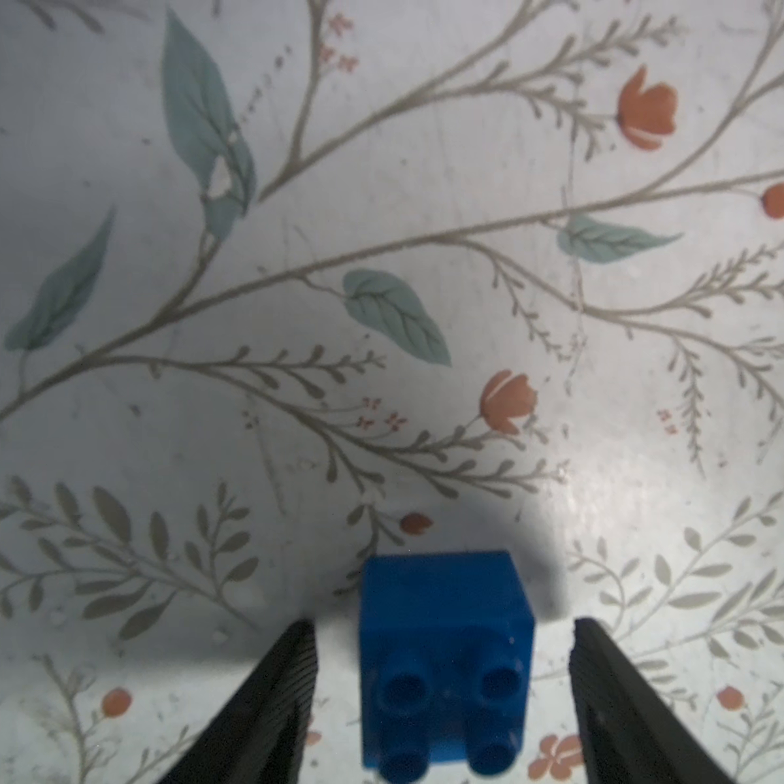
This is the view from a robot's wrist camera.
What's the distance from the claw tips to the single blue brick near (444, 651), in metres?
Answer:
Distance from the fingertips to the single blue brick near (444, 651): 0.017 m.
